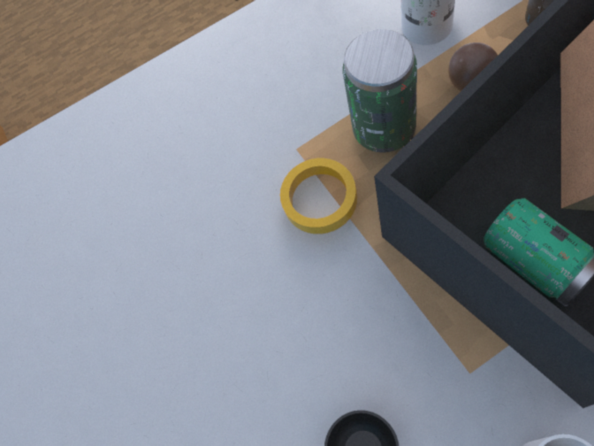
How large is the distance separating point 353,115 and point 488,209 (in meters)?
0.209

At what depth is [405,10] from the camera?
813 millimetres

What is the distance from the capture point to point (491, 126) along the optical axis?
737 mm

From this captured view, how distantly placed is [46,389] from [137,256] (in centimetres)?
20.1

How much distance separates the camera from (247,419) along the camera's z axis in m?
0.690

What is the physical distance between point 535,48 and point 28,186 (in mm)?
722

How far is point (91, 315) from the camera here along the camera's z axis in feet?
2.554

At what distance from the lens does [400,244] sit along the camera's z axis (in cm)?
70.5

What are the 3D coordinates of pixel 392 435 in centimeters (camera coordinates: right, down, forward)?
(10.4, 23.2, 63.1)

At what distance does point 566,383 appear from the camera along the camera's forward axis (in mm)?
609

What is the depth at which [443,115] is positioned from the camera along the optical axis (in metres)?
0.606

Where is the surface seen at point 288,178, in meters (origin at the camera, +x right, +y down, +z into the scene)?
(-0.011, -0.060, 0.777)

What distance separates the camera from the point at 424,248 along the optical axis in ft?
2.102

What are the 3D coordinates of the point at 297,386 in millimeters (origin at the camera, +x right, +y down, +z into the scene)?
(1, 194, 694)

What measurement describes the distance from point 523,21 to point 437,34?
130 millimetres

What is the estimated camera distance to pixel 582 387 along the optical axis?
0.578 metres
